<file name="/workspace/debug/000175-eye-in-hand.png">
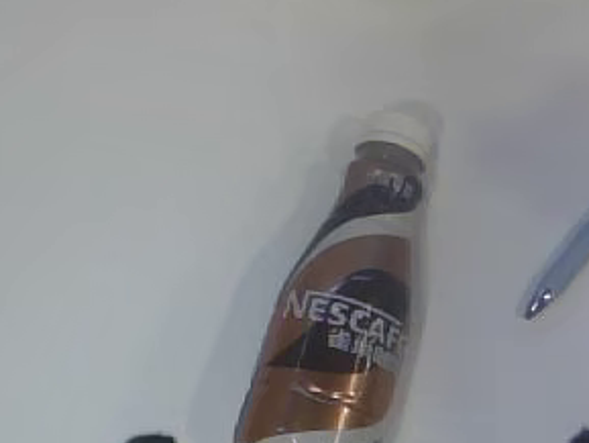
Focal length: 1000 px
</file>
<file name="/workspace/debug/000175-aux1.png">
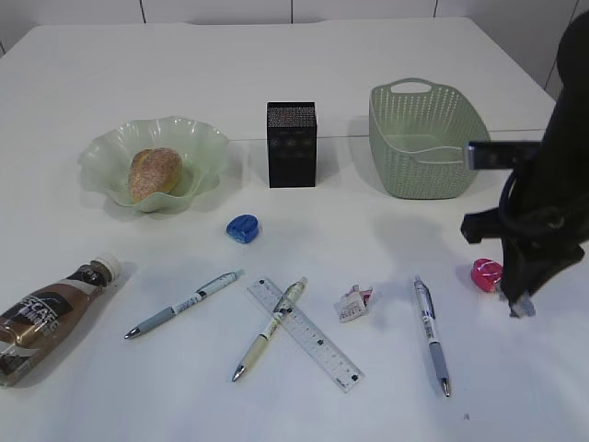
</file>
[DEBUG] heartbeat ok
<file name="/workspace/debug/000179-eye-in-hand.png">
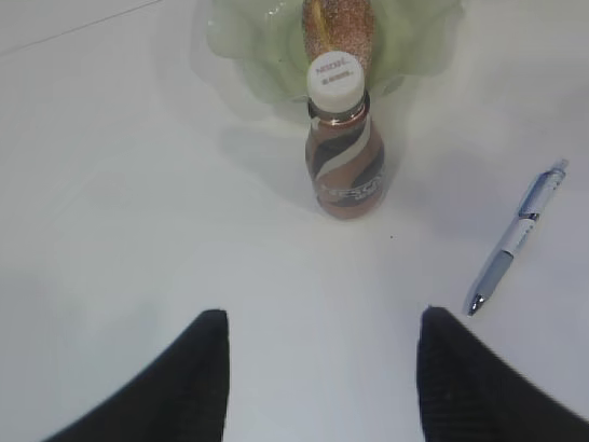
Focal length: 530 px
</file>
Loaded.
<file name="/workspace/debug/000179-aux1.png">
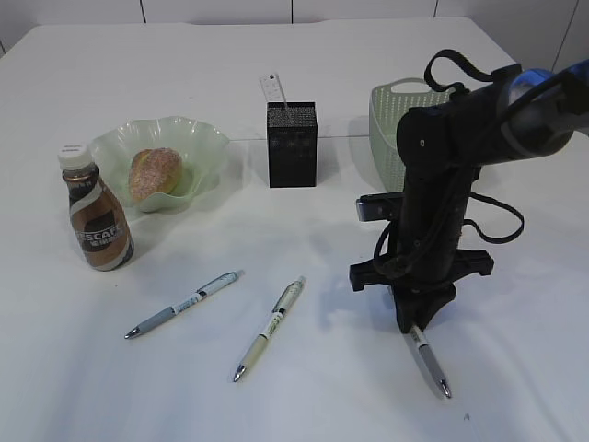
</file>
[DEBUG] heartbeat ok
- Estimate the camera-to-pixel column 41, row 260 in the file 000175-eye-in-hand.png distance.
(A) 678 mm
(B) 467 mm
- B
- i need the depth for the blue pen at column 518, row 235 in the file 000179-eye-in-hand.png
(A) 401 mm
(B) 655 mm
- A
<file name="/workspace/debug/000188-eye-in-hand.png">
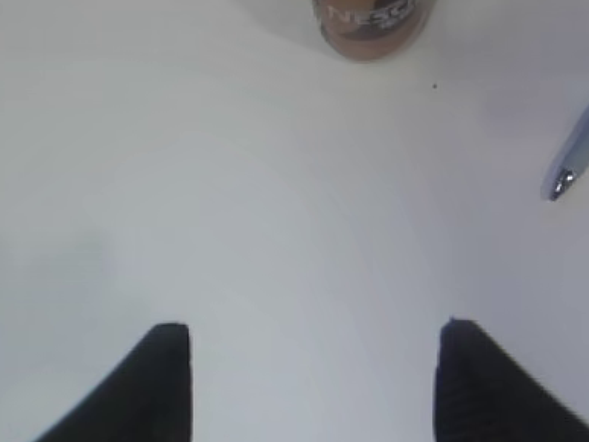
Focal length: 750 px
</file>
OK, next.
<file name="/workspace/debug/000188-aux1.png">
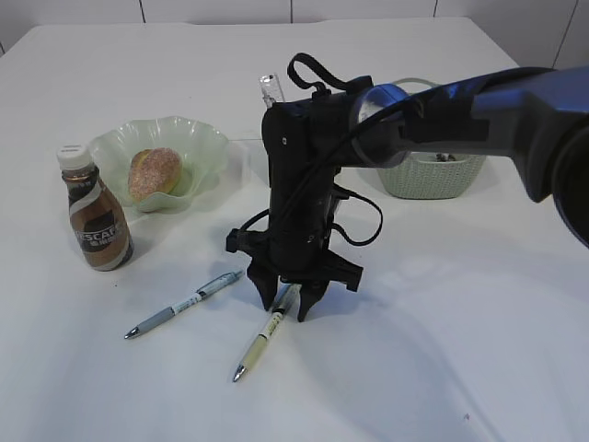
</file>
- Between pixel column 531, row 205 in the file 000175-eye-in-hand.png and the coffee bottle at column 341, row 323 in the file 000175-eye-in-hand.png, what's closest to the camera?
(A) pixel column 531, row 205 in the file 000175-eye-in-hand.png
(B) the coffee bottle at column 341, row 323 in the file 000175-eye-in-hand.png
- B
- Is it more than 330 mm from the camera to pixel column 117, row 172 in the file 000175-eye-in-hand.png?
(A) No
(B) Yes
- B
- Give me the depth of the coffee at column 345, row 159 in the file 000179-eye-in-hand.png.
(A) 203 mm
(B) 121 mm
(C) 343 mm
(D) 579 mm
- C
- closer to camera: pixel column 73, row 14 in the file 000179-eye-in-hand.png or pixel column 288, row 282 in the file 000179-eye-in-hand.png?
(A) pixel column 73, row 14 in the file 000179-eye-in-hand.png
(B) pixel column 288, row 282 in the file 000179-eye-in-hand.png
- B
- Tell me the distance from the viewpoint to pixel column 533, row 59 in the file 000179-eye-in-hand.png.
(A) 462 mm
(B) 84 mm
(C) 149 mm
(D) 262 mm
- A
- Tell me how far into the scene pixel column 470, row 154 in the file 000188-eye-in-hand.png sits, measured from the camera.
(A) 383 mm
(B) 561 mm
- A
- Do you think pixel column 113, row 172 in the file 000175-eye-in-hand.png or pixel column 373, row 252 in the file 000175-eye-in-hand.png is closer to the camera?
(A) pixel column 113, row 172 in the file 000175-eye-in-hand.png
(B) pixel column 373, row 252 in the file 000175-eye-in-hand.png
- B
